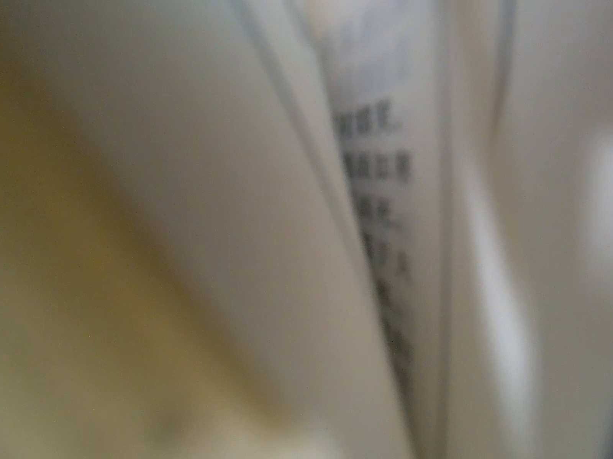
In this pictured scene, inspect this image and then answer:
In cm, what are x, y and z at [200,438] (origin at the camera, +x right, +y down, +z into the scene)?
(-2.2, 4.1, 5.8)

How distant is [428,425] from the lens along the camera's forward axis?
64 millimetres

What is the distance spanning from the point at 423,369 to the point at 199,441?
58 mm

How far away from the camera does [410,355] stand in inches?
3.05

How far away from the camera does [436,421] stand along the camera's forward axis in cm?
6.3

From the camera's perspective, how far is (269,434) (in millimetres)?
56

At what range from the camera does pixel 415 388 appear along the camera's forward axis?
0.077 meters

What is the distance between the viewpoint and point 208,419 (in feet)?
0.190

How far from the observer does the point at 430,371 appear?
0.231ft

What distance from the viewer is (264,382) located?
0.180 feet

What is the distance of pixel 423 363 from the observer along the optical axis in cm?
7.3

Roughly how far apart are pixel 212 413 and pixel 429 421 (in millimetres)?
52

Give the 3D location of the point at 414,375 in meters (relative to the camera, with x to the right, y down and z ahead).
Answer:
(0.033, 0.041, 0.076)

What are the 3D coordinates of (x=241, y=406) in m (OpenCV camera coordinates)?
(-0.013, 0.035, 0.057)
